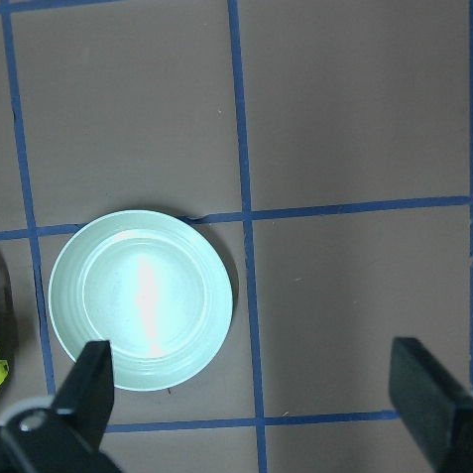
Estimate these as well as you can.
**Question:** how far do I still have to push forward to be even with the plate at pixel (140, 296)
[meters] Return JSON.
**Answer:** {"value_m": 0.338}

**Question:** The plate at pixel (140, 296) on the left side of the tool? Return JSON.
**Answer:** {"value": true}

